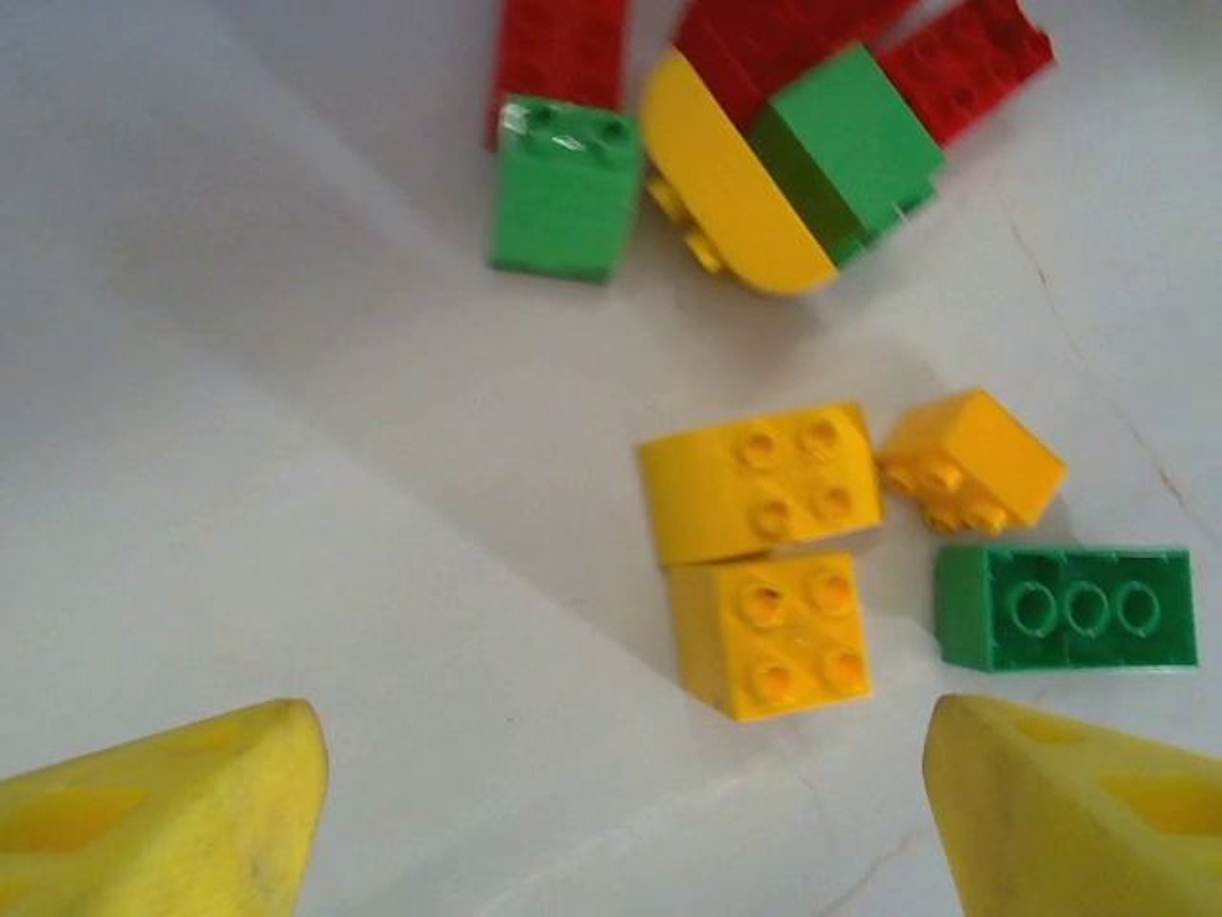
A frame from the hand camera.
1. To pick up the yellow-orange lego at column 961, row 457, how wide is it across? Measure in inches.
1.7 inches.
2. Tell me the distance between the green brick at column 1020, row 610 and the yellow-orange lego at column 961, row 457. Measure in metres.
0.047 metres.
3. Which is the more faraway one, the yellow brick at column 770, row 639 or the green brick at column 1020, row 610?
The green brick.
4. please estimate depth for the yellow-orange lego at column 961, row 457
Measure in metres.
0.179 metres.
